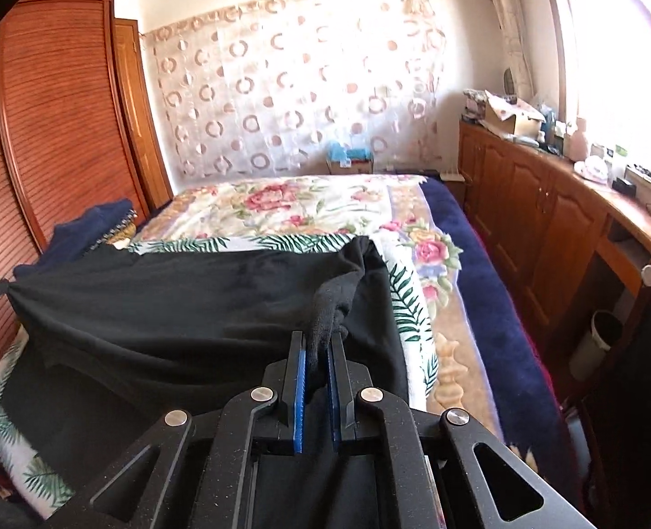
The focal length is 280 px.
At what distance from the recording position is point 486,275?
695mm

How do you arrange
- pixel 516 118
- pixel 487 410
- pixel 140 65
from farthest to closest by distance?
pixel 140 65, pixel 516 118, pixel 487 410

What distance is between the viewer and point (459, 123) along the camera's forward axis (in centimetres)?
171.4

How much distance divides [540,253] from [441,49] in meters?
1.509

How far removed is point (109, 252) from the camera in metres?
0.350

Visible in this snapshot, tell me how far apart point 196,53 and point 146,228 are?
1482mm

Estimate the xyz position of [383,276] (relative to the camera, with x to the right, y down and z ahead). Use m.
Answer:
(0.064, 0.013, 0.306)

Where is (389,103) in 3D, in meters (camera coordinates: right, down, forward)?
(0.454, -1.120, 1.694)

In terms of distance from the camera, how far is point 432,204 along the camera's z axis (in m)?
1.080

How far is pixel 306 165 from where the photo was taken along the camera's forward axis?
6.650ft

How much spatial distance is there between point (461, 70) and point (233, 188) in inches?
69.76

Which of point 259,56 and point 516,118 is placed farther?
point 259,56

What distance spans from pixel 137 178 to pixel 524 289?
2.037 metres

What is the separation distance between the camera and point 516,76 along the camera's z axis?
3.963 ft

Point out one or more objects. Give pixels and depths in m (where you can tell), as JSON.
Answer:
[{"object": "leaf-print sheet", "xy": [408, 295], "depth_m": 0.304}, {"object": "floral bedspread", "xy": [299, 206], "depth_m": 1.157}, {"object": "wooden wardrobe", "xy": [59, 132]}]

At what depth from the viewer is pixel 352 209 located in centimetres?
108.0

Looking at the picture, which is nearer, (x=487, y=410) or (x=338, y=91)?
(x=487, y=410)

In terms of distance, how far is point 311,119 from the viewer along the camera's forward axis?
71.89 inches
